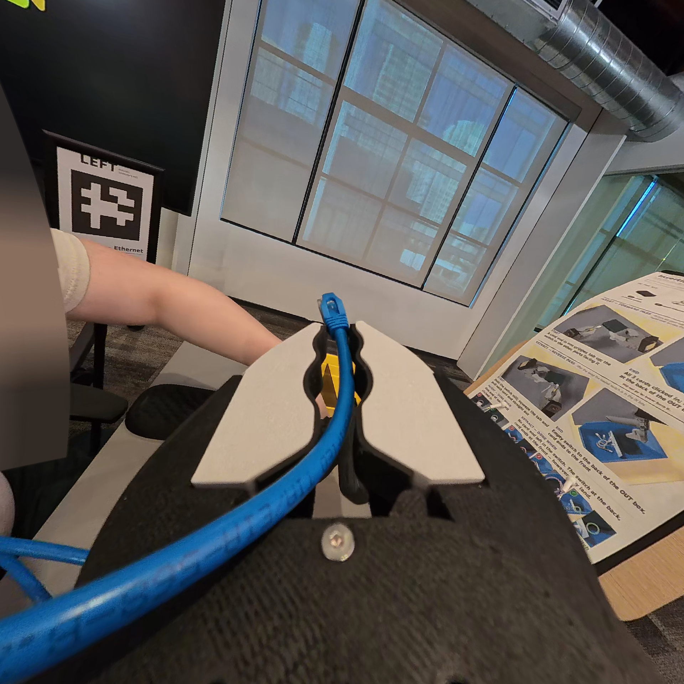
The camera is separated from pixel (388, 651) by 3.9 centimetres.
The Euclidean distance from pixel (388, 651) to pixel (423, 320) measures 359.4 centimetres.
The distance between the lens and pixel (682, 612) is 143.5 centimetres.
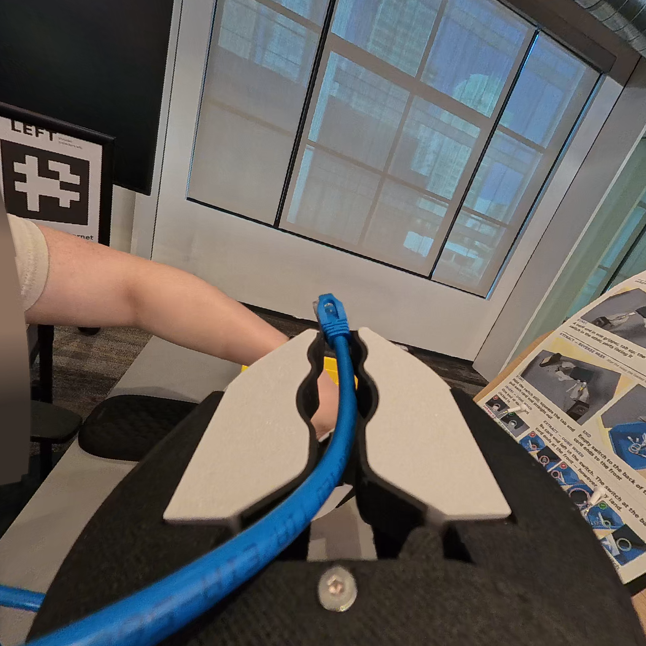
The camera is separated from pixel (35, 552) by 33.1 centimetres.
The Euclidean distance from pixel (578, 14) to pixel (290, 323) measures 321.5 centimetres.
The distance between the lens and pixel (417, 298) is 336.0 centimetres.
